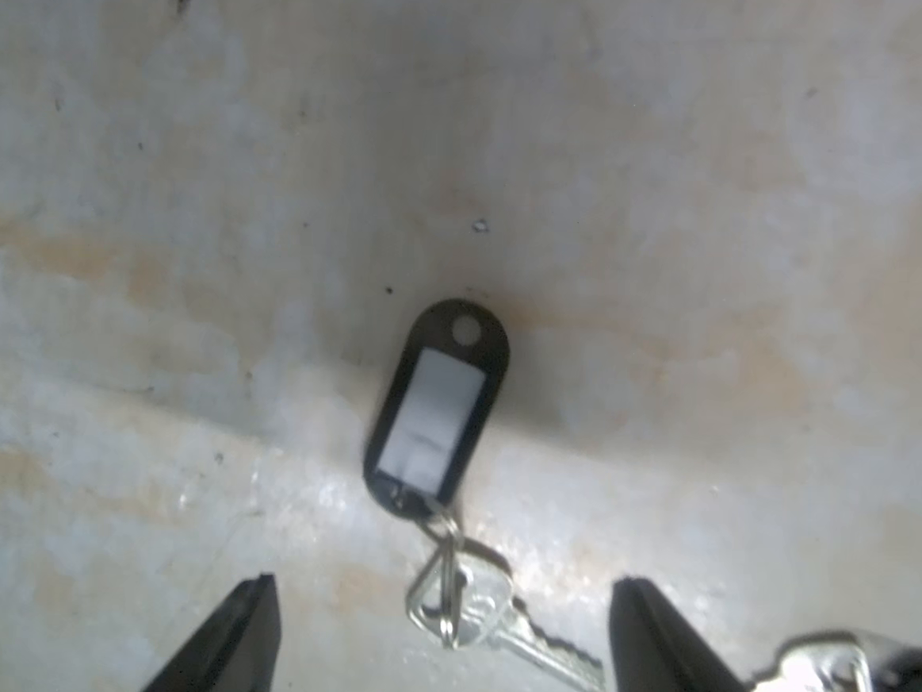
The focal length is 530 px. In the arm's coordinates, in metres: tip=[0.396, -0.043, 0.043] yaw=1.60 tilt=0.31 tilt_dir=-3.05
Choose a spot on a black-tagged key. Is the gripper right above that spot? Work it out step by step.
Black-tagged key: pixel (437, 401)
Going straight down, the gripper lands at: (464, 514)
Gap right in the picture: about -0.006 m
Gap up in the picture: about 0.026 m
Picture right, in the arm's axes = (cos(yaw), sin(yaw)) = (cos(1.60), sin(1.60)) = (-0.029, 1.000)
Picture up, in the arm's axes = (-sin(yaw), cos(yaw)) = (-1.000, -0.029)
Move = gap right * picture right + gap up * picture up = -0.006 * (-0.029, 1.000) + 0.026 * (-1.000, -0.029) = (-0.026, -0.007) m
New position = tip + move = (0.396, -0.043) + (-0.026, -0.007) = (0.370, -0.050) m
Length of the move = sqrt((-0.026)^2 + (-0.007)^2) = 0.027 m
Lined up (within 0.02 m)? 0.027 >= 0.02, so no
